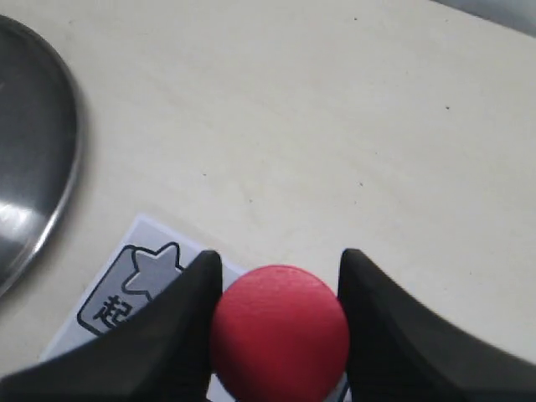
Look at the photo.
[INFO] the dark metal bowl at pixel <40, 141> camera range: 27.1 cm.
